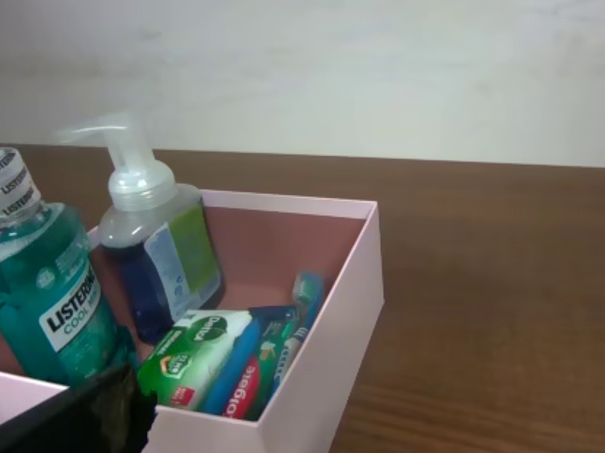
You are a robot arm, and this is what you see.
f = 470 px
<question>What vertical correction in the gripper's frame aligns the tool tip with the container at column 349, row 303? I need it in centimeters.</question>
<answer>9.9 down</answer>
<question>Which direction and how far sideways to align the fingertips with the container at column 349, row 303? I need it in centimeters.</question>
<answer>1.2 to the left</answer>
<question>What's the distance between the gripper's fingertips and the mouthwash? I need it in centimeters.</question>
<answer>22.2</answer>
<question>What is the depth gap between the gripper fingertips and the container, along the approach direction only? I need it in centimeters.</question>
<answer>16.9</answer>
